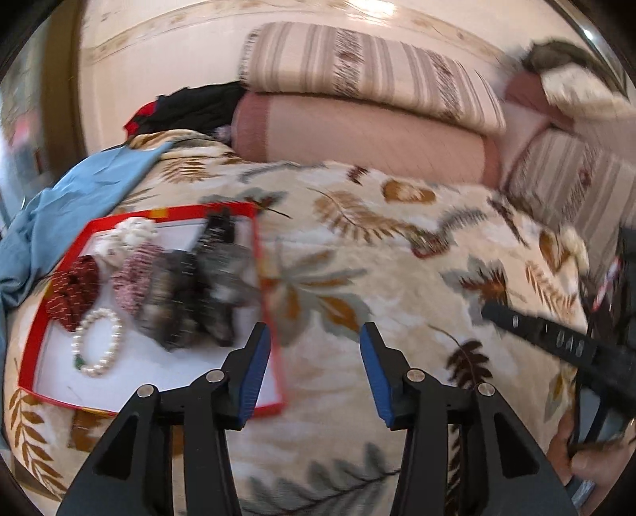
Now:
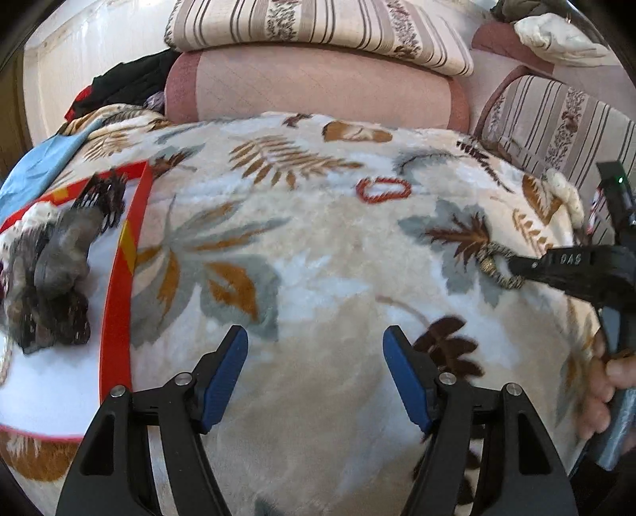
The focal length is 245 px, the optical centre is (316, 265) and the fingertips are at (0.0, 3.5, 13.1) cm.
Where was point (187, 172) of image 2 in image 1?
[282, 218]
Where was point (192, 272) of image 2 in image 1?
[309, 300]
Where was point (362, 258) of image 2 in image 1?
[419, 300]
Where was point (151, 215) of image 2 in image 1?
[262, 252]
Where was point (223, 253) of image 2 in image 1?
[329, 289]
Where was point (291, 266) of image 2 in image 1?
[376, 302]
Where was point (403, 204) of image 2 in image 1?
[444, 260]
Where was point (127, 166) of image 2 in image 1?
[230, 204]
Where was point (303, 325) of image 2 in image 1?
[388, 340]
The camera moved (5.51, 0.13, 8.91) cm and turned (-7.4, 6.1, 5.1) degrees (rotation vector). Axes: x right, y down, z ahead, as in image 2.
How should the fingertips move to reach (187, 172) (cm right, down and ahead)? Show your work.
In image 1: (282, 218)
Lens distortion: too large to triangulate
Depth ≈ 23.9 cm
Right of the camera ≈ -15.0 cm
Down from the camera ≈ -10.9 cm
From the fingertips = (right, down, depth) - fingertips = (-15.0, -10.9, 23.9) - (0.0, 3.5, 13.1) = (-15.0, -14.4, 10.8) cm
Between the fingers? no
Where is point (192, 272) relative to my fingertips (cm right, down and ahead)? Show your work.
In image 1: (309, 300)
Lens distortion: too large to triangulate
Depth ≈ 15.3 cm
Right of the camera ≈ -8.5 cm
Down from the camera ≈ 0.4 cm
From the fingertips = (right, down, depth) - fingertips = (-8.5, 0.4, 15.3) - (0.0, 3.5, 13.1) = (-8.5, -3.1, 2.2) cm
Between the fingers? no
